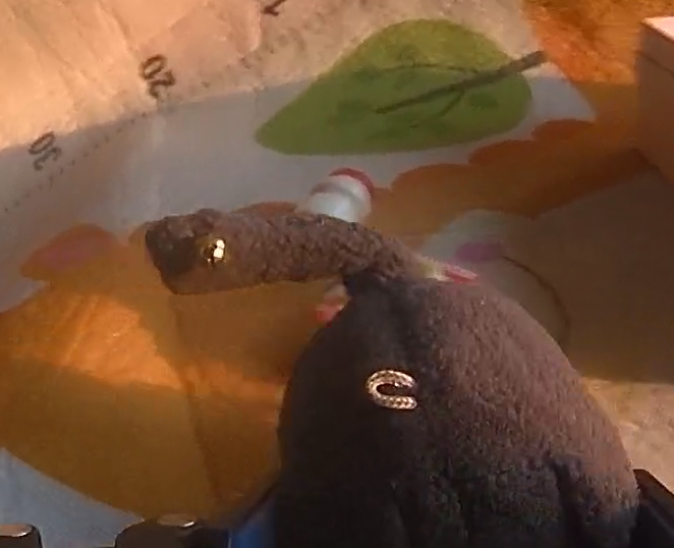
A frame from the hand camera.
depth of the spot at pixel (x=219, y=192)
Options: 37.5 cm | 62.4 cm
37.5 cm
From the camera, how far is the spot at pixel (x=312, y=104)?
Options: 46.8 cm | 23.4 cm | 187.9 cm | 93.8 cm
46.8 cm
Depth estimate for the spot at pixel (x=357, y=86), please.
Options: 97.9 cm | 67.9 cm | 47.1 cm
47.1 cm
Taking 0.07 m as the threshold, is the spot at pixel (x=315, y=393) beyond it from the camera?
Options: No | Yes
Yes
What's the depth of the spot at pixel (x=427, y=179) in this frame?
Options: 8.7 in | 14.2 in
14.2 in
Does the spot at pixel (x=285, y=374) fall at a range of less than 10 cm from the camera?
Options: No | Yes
No
